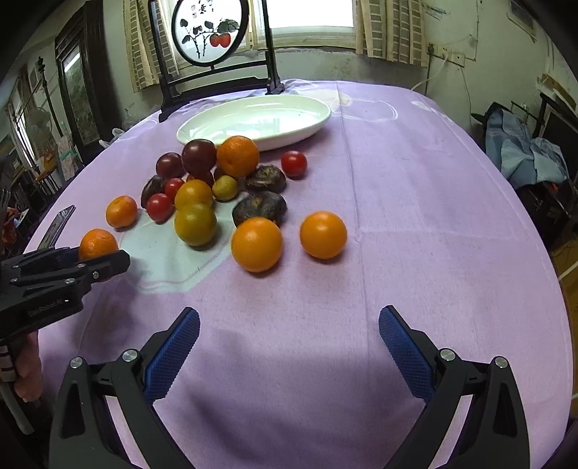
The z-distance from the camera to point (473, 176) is 22.0 cm.
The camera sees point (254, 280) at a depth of 16.0 cm.
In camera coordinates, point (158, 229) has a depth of 20.5 cm.
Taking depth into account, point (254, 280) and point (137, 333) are 10.6 cm apart.
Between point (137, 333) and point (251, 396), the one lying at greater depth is point (137, 333).
